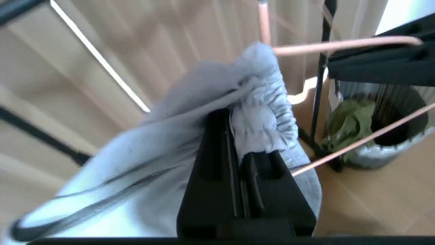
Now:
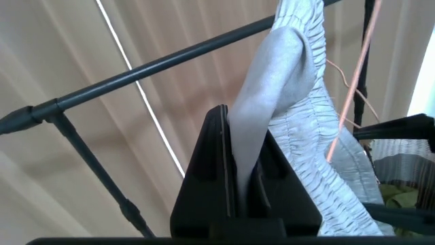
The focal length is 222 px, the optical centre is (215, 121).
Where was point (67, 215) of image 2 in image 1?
[33, 168]
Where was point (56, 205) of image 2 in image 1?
[15, 162]
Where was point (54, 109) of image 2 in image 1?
out of view
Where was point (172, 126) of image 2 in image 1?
[120, 62]
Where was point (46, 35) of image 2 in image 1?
out of view
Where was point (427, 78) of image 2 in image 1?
out of view
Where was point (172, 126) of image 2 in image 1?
[120, 61]
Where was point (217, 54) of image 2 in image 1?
out of view
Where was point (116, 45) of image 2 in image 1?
out of view
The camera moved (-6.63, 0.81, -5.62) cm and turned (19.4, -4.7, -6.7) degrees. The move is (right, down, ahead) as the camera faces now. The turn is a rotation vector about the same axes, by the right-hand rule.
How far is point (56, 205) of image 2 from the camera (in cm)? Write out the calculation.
Match in image 1: (15, 162)
Lens distortion: small
With the camera's turn undone = (15, 162) rotated by (-19.4, 4.7, 6.7) degrees = (19, 217)
Shift in x = 19 − 56 = -37 px
Pixels from centre = 19 − 215 = -196 px
Depth = (focal length × move right − pixels from centre × move ahead) ÷ shift = (222 × (-6.63) − (-196) × (-5.62)) ÷ (-37) = (-1471.86 − 1101.52) ÷ (-37) = -2573.38 ÷ (-37) = 69.6 cm
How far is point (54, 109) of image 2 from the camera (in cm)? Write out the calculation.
Match in image 1: out of view, so can't triangulate
Estimated depth ≈ 33.7 cm
